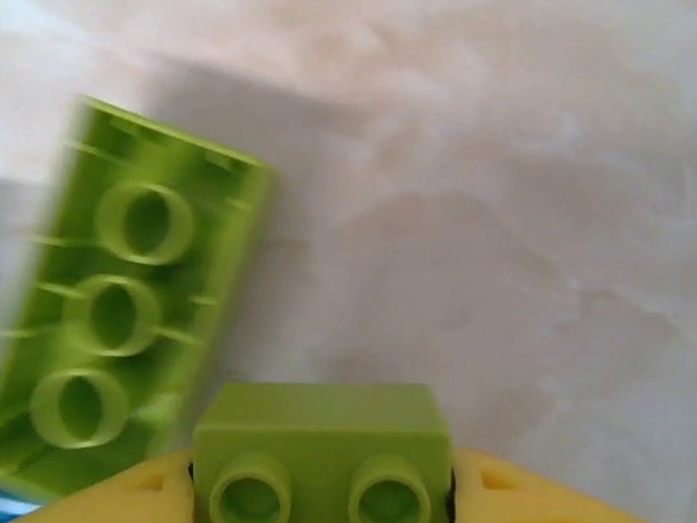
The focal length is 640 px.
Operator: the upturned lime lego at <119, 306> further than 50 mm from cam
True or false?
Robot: True.
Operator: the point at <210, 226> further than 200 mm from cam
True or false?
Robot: False.
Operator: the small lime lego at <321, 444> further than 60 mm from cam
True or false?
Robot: True.
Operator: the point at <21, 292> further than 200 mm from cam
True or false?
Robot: False.
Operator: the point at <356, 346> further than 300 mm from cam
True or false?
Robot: False.
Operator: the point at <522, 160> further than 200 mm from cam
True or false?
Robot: False.
